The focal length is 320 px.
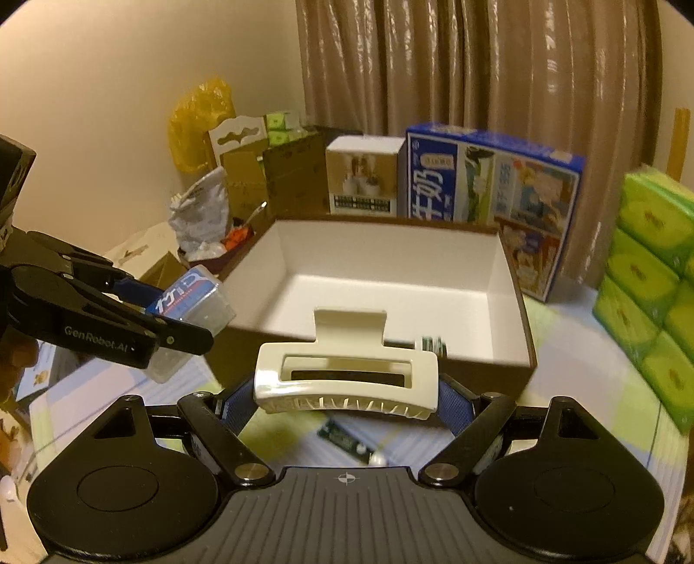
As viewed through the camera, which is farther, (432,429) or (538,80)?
(538,80)

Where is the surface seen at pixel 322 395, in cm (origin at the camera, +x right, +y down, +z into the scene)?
(-0.8, 3.5, 11.5)

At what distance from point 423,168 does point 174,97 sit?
1466 millimetres

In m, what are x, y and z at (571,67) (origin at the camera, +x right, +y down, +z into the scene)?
(0.857, -0.880, 0.747)

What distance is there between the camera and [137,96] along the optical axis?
1.085 m

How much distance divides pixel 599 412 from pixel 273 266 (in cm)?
50.6

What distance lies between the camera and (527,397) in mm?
329

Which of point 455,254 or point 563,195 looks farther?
point 455,254

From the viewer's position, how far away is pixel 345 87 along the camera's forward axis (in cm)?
147.6

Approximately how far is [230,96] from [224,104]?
0.222ft

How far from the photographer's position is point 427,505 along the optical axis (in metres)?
0.048

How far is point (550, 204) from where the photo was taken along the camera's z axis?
1.187 ft

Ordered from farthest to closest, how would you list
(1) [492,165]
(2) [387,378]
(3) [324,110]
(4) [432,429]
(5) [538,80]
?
(3) [324,110] → (5) [538,80] → (1) [492,165] → (4) [432,429] → (2) [387,378]

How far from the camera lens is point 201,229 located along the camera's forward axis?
1.148 meters

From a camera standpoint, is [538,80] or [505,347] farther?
[538,80]

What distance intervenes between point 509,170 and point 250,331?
15.20 inches

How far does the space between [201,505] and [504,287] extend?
39.7cm

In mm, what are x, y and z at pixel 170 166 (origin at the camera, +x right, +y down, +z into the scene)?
(-906, -694, 1407)

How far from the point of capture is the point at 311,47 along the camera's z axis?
56.10 inches

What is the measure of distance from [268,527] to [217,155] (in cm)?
154.3

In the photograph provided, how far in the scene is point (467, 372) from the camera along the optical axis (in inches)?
9.77

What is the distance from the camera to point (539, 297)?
449 mm

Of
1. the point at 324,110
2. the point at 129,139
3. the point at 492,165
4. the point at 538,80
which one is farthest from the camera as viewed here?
the point at 324,110
